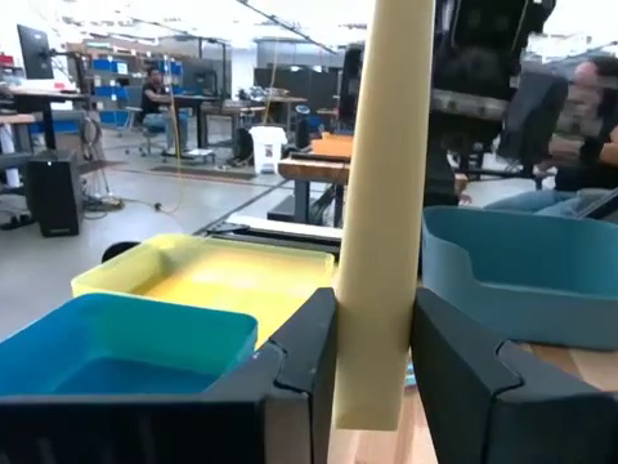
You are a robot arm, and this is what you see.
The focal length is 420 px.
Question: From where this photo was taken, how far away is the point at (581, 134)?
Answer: Roughly 10.6 in

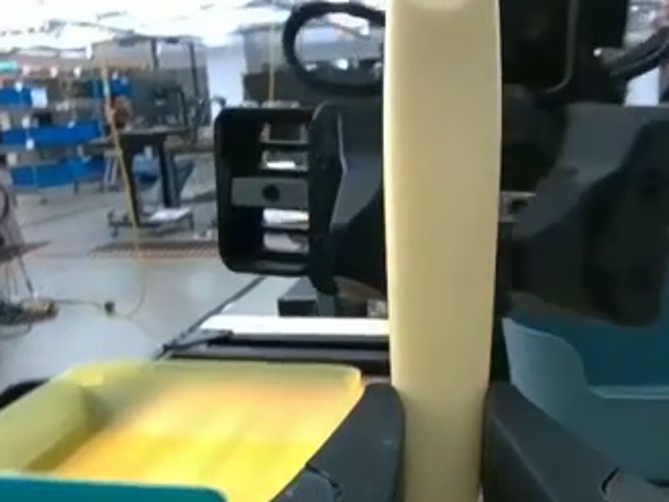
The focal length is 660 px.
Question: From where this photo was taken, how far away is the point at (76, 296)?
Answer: Roughly 169.4 in

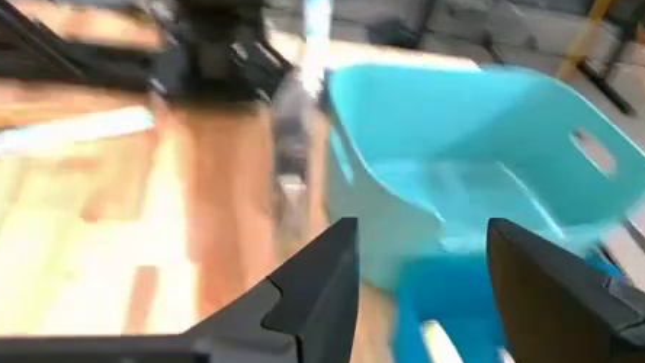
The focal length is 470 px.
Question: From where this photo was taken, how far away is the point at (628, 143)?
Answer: Roughly 15.7 in

